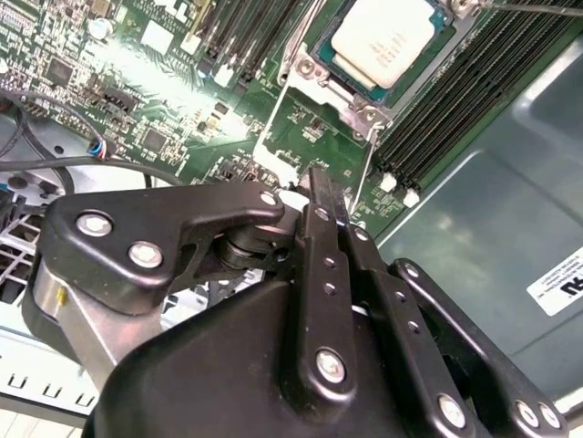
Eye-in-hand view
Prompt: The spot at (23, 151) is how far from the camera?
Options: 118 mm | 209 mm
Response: 209 mm

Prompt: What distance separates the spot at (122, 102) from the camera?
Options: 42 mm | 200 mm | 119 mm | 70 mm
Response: 200 mm

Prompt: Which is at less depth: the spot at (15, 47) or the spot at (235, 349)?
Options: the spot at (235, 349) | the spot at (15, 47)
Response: the spot at (235, 349)

